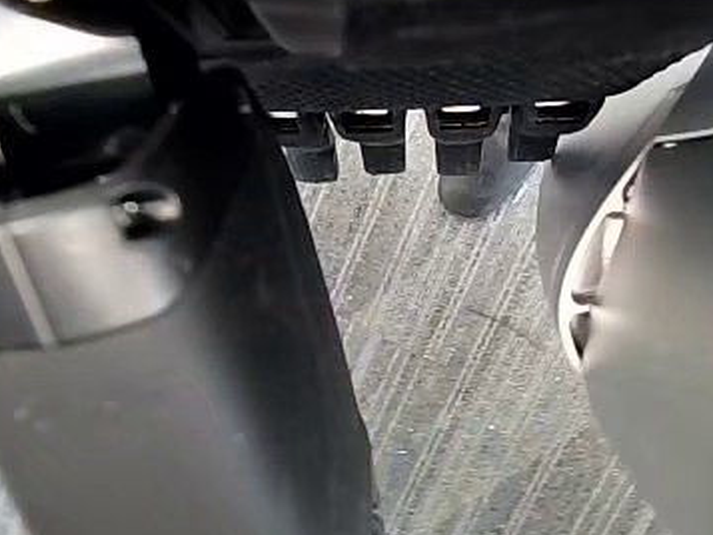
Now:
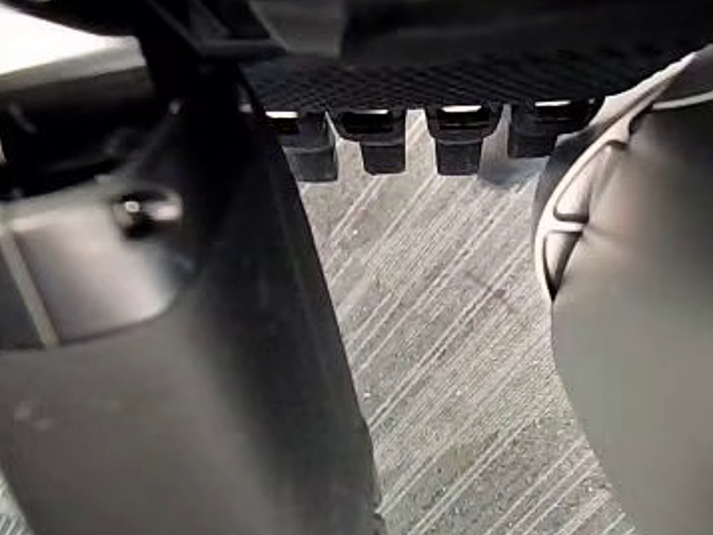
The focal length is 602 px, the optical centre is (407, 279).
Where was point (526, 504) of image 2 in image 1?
[587, 520]
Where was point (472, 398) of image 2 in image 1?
[506, 429]
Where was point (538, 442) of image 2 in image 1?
[582, 456]
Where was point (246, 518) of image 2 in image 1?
on the gripper
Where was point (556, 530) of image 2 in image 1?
out of view
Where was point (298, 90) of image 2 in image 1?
on the gripper
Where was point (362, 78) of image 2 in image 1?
on the gripper
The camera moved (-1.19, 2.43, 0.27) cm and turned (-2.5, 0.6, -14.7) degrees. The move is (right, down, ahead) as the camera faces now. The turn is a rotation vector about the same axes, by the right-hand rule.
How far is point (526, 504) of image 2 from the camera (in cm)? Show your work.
Same point in image 1: (587, 520)
Lens distortion: small
Corrected for the turn = (587, 520) rotated by (2.5, -0.6, 14.7) degrees = (515, 526)
Shift in y = 526 − 504 = 22 px
Pixels from centre = 526 − 279 = 247 px
Depth = (focal length × move down − pixels from centre × move ahead) / shift = (602 × 2.43 − 247 × 0.27) / 22 = (1462.86 − 66.69) / 22 = 1396.17 / 22 = 63.5 cm
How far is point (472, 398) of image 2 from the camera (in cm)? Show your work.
Same point in image 1: (506, 429)
Lens distortion: small
Corrected for the turn = (506, 429) rotated by (2.5, -0.6, 14.7) degrees = (461, 421)
Shift in y = 421 − 398 = 23 px
Pixels from centre = 421 − 279 = 142 px
Depth = (focal length × move down − pixels from centre × move ahead) / shift = (602 × 2.43 − 142 × 0.27) / 23 = (1462.86 − 38.34) / 23 = 1424.52 / 23 = 61.9 cm
